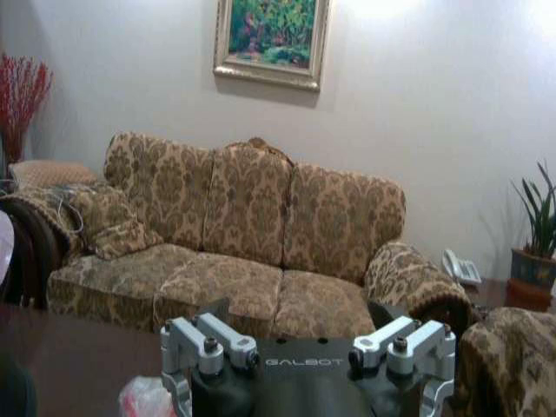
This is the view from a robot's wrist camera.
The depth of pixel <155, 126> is 221 centimetres.
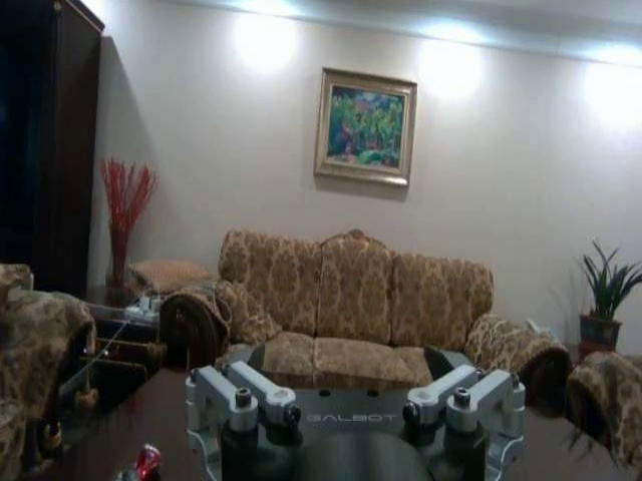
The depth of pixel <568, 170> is 277 centimetres.
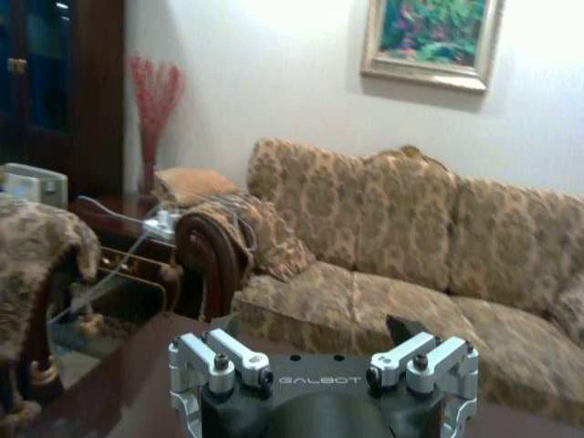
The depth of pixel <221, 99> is 222 centimetres.
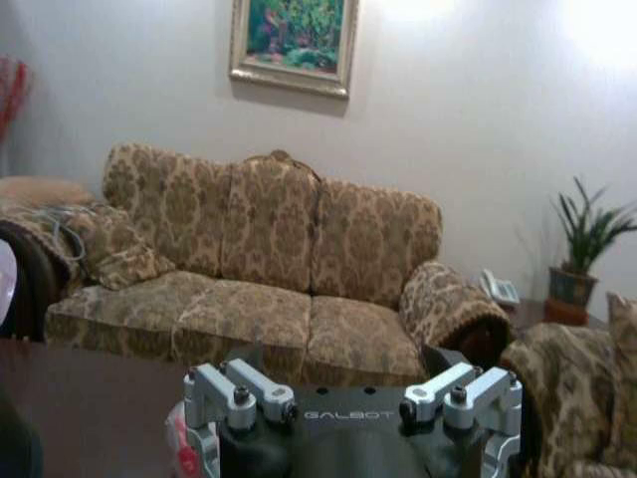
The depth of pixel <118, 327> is 133 centimetres.
